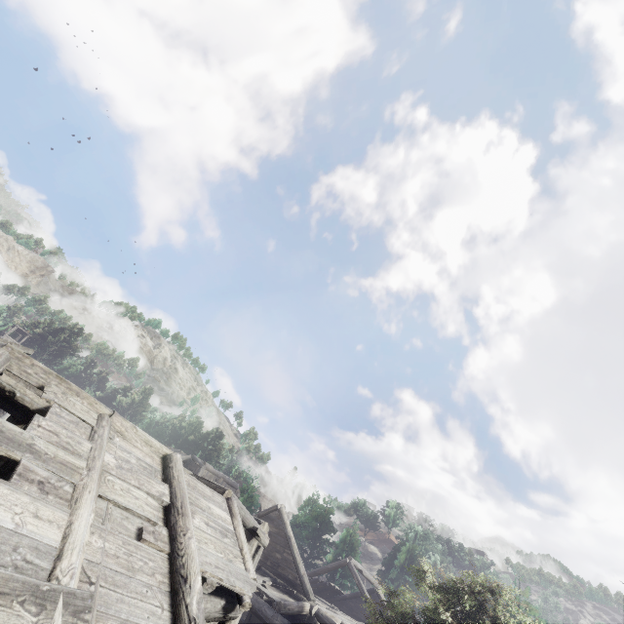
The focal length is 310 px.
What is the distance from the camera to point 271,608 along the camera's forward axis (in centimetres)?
1344

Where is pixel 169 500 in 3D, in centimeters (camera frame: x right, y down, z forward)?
(-318, 420, 695)

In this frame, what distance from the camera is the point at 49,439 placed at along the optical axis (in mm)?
5684

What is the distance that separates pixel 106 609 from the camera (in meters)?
4.21

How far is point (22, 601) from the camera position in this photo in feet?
11.4

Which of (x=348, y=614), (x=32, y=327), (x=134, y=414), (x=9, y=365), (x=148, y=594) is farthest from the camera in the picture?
(x=32, y=327)

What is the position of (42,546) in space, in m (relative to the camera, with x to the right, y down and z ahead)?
(-3.60, 3.14, 4.17)

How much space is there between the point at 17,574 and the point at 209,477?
26.8m

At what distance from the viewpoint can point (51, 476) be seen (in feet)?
16.9

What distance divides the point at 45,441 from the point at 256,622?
16163mm

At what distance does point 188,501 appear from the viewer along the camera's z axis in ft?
23.3

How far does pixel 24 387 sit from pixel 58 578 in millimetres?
8535

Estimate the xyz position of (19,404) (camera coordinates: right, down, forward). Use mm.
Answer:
(-9257, 2921, 9891)

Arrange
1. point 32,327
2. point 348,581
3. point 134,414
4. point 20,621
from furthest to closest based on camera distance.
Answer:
1. point 32,327
2. point 134,414
3. point 348,581
4. point 20,621

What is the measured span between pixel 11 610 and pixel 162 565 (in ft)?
8.60

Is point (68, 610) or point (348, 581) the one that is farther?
point (348, 581)

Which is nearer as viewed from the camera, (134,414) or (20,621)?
(20,621)

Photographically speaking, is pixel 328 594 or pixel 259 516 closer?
pixel 259 516

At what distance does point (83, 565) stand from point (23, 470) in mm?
1722

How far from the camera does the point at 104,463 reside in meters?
6.30

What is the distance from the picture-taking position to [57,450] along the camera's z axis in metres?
5.61

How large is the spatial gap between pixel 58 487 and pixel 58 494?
0.51 feet

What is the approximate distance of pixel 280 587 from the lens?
1530 centimetres
